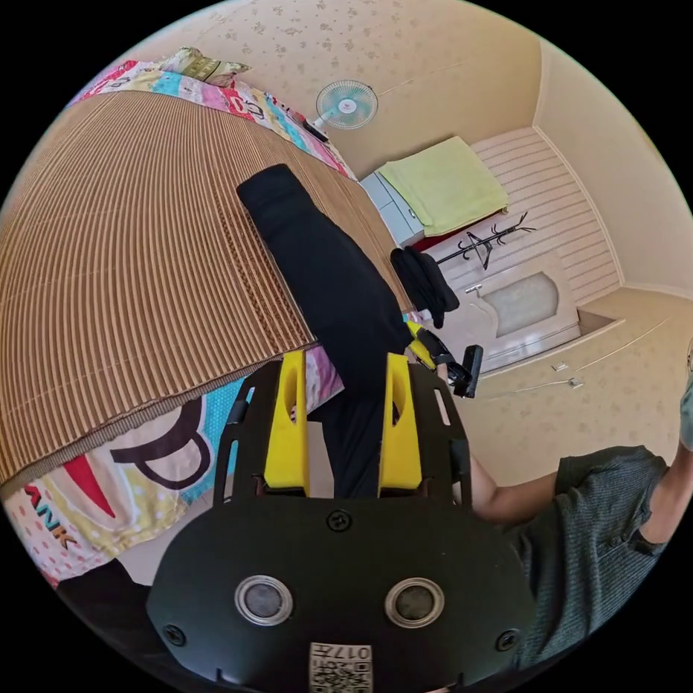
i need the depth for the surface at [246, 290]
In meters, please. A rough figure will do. Its depth is about 0.34 m.
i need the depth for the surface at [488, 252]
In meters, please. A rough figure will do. Its depth is about 2.21 m.
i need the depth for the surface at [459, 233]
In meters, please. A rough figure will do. Its depth is about 2.30 m.
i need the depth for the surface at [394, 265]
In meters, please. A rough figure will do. Its depth is about 1.06 m.
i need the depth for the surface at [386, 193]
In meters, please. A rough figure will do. Its depth is about 2.18 m.
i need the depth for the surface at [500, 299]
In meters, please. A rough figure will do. Its depth is about 2.39 m.
